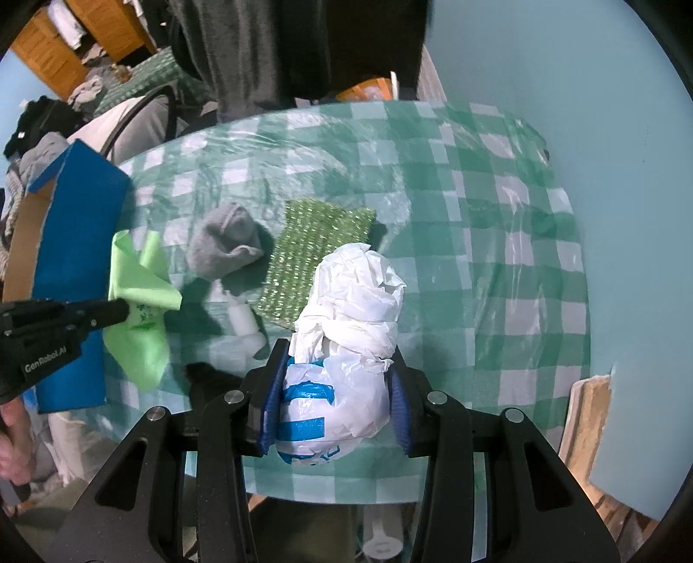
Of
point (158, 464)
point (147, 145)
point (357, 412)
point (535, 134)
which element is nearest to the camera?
point (158, 464)

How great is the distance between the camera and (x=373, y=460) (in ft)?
0.571

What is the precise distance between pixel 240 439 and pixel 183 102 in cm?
166.8

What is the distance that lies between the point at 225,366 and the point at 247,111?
1.797ft

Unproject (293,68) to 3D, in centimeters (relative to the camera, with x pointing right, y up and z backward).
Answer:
(-7.7, 39.6, -37.8)

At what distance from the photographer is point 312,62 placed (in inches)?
13.06

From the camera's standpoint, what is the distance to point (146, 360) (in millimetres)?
172

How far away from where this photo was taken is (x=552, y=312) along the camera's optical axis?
17.5 cm

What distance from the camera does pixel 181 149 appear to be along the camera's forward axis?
26.2cm

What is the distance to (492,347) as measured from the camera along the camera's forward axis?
18.0cm

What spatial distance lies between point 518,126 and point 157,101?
141.3 cm

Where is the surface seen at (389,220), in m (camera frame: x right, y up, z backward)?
(0.044, 0.050, -0.212)

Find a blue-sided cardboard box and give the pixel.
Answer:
(73,241)

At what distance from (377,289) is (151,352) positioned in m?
0.184

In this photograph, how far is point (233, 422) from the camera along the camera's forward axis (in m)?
0.069

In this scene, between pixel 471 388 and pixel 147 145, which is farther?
pixel 147 145

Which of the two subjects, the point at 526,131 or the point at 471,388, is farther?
the point at 526,131

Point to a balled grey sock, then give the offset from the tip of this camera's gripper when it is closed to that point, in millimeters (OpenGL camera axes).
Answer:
(225, 247), offset (-84, 62, -59)

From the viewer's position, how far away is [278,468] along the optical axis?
0.181 m
